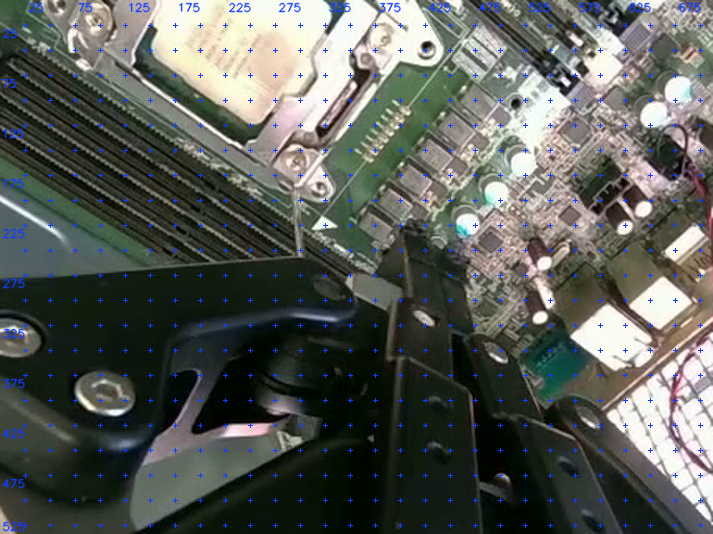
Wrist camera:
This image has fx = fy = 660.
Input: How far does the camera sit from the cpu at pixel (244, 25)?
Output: 19.1cm
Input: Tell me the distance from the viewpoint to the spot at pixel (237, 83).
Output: 19.9cm
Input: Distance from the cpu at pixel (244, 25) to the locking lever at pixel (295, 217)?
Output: 6.3cm
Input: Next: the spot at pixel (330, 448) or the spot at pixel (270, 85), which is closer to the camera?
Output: the spot at pixel (330, 448)
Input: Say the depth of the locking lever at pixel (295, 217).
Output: 22.5cm
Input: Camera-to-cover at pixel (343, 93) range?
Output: 20.2cm
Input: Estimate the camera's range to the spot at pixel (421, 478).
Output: 7.4cm
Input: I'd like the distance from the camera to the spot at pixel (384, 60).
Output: 19.8cm
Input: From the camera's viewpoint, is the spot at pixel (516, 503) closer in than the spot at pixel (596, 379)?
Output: yes
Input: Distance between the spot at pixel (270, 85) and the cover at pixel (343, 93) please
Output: 2.2cm
